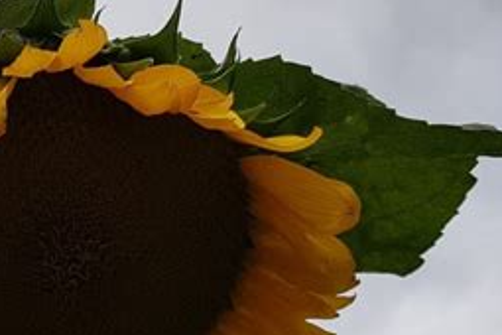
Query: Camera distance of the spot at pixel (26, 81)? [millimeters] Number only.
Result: 981
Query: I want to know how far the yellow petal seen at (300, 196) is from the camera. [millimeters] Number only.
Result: 1030
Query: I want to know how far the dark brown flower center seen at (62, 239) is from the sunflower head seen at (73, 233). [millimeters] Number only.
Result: 6
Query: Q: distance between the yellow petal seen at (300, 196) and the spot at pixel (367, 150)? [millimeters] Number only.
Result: 57
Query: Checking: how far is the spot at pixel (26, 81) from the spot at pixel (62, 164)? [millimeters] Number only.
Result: 42
